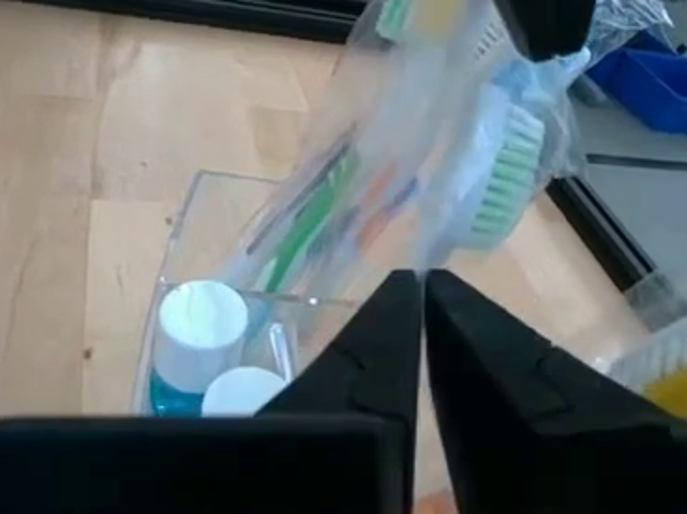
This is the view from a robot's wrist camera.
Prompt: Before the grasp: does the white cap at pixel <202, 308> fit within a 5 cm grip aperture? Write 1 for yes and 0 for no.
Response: 1

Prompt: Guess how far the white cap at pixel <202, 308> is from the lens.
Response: approx. 15.3 cm

